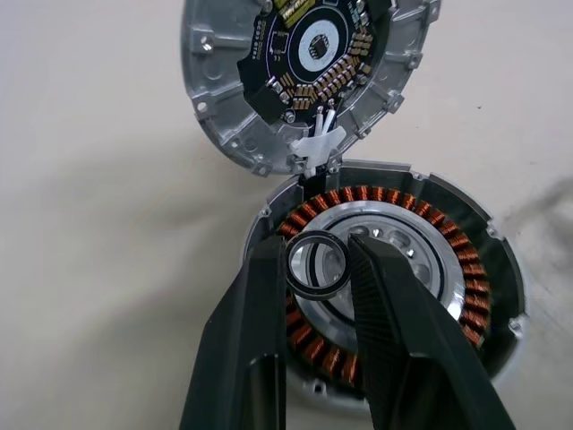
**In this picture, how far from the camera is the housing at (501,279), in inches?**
Roughly 4.6 inches.

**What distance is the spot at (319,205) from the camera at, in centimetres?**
Estimated at 14.0 centimetres.

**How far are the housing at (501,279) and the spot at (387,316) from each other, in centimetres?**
Estimated: 7.6 centimetres.

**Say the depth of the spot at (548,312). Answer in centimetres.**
Its depth is about 13.6 centimetres.

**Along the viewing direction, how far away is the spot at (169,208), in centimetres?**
The spot at (169,208) sits about 16.6 centimetres away.

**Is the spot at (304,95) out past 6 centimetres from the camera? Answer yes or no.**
yes

